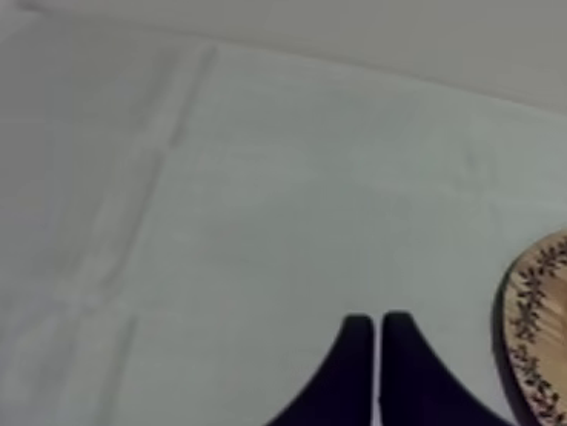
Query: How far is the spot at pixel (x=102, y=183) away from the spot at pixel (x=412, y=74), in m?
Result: roughly 0.400 m
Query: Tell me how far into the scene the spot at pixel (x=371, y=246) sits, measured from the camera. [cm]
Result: roughly 43.3 cm
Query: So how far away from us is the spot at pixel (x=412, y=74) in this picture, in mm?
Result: roughly 676 mm
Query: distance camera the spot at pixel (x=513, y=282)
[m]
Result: roughly 0.410 m
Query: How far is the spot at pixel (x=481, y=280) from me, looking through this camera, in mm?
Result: roughly 421 mm
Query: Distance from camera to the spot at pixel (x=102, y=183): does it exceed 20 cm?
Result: yes
